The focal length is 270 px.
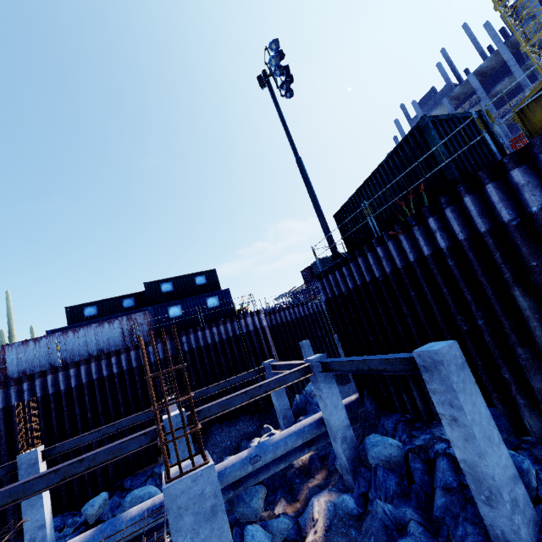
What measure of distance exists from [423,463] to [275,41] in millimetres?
18004

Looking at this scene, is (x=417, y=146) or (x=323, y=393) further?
(x=323, y=393)

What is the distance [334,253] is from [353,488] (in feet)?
28.2

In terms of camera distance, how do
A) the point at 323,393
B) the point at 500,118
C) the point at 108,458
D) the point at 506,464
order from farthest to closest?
the point at 500,118 → the point at 323,393 → the point at 108,458 → the point at 506,464

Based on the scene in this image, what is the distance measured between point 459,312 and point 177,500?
743 cm

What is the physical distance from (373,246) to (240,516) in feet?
35.0

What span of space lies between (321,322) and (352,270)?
53.9 ft

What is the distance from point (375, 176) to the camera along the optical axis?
10281 millimetres

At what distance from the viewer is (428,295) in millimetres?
7805

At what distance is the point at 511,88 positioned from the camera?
37875 millimetres

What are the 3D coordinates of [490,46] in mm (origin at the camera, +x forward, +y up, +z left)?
(45344, 37621, -36771)

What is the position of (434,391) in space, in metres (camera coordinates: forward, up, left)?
(5.43, -2.42, -3.28)

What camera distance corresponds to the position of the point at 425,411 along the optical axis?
873cm

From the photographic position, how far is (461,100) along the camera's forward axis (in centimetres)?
4369

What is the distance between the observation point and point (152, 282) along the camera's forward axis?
22547 millimetres

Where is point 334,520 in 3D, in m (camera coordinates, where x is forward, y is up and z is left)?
(7.51, -6.91, -1.77)

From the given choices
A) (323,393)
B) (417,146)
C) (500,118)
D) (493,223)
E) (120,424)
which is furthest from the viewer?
(500,118)

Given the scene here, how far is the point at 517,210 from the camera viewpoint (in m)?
5.73

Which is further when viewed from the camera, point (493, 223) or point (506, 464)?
point (493, 223)

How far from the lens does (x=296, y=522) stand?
8.63 m

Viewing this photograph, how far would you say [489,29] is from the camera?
35.9 m

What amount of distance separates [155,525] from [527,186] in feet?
44.7

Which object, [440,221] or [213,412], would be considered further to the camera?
[213,412]
